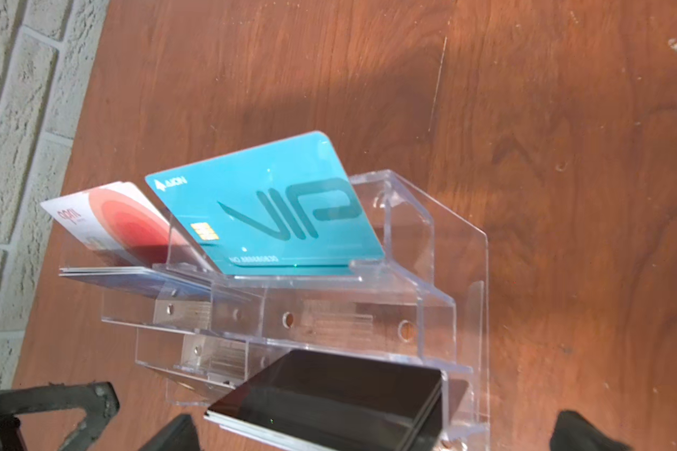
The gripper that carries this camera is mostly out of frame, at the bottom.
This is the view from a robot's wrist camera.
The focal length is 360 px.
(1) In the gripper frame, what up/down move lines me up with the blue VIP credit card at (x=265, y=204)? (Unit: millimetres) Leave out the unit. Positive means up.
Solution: 41
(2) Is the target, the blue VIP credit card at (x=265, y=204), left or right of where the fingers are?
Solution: left
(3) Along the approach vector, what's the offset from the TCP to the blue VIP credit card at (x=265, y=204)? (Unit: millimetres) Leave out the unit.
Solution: 47
